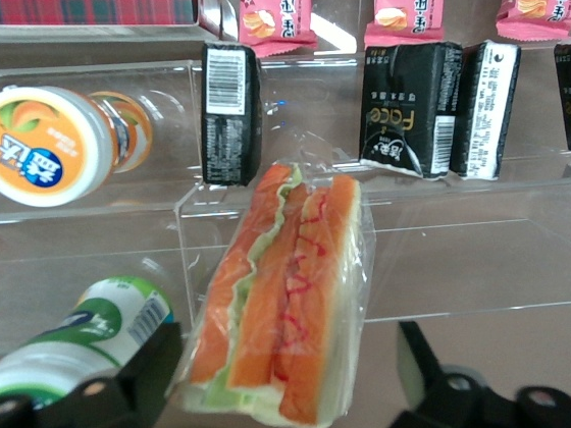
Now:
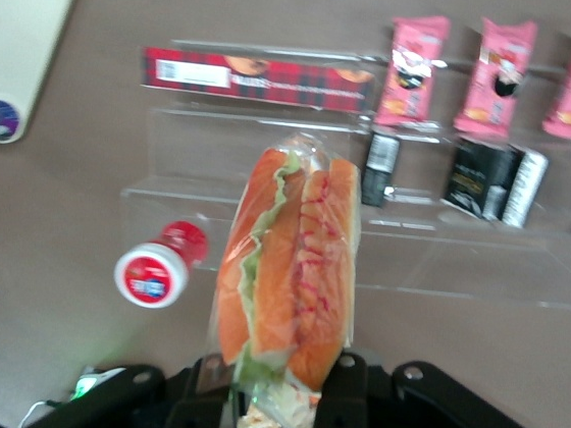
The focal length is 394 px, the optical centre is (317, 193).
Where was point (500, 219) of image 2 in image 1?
[459, 173]
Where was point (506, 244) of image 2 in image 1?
[472, 220]
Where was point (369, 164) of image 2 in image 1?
[211, 108]
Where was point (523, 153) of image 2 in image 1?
[480, 46]
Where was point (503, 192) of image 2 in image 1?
[456, 122]
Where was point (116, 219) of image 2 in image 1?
out of view
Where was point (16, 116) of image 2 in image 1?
out of view
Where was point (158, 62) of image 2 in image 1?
out of view
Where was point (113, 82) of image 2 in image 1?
out of view
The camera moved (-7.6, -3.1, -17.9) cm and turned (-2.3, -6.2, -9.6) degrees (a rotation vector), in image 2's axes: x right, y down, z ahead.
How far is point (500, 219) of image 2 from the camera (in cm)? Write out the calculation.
Match in image 1: (459, 173)
Lens distortion: small
Corrected for the turn = (459, 173) rotated by (2.3, 6.2, 9.6) degrees = (512, 185)
Parallax in y = 185 − 219 = -34 px
Pixels from centre = 185 − 193 = -8 px
Depth = (focal length × move down − pixels from centre × move ahead) / parallax = (394 × (-3.1) − (-8) × (-17.9)) / (-34) = (-1221.4 − 143.2) / (-34) = -1364.6 / (-34) = 40.1 cm
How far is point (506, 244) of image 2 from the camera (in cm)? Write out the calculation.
Match in image 1: (472, 220)
Lens distortion: small
Corrected for the turn = (472, 220) rotated by (2.3, 6.2, 9.6) degrees = (517, 235)
Parallax in x = 517 − 506 = 11 px
Pixels from centre = 517 − 317 = 200 px
Depth = (focal length × move right − pixels from centre × move ahead) / parallax = (394 × (-7.6) − 200 × (-17.9)) / 11 = (-2994.4 − (-3580)) / 11 = 585.6 / 11 = 53.2 cm
